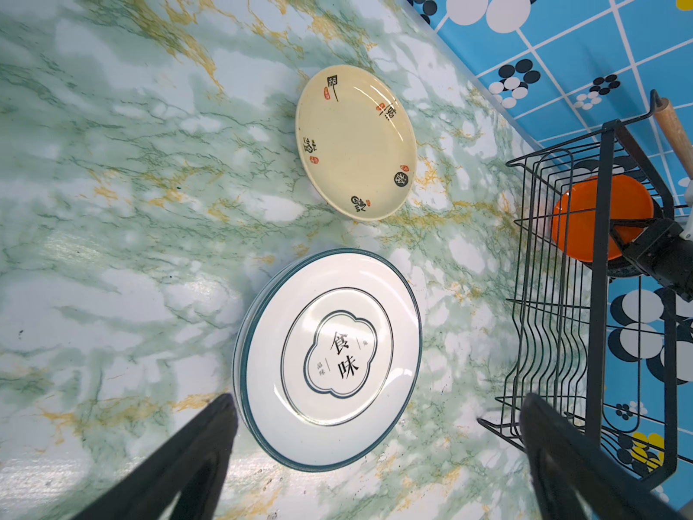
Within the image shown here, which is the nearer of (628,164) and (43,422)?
(43,422)

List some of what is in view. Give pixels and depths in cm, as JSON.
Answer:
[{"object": "orange plate", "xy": [582, 215], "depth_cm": 49.0}, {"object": "cream plate", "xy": [354, 139], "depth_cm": 31.9}]

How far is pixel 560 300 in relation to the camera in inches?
21.92

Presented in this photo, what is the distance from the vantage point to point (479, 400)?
1.418 feet

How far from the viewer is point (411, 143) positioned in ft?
1.123

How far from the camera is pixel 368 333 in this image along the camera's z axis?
0.978 ft

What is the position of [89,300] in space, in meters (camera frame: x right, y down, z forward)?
(-0.176, 0.025, 0.219)

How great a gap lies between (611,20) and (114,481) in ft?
2.208

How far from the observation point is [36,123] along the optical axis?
20.5cm

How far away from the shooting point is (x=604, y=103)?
0.437 metres

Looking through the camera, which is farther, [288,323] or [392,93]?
[392,93]

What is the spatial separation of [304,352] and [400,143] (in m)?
0.245

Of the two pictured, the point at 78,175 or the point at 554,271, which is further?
the point at 554,271

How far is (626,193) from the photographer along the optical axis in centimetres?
44.9

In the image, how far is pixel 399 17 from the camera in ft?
1.168

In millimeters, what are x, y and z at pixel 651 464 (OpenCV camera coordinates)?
(669, 423, 600)

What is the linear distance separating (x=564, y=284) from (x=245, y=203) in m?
0.628

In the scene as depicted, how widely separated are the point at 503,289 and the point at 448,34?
1.272ft
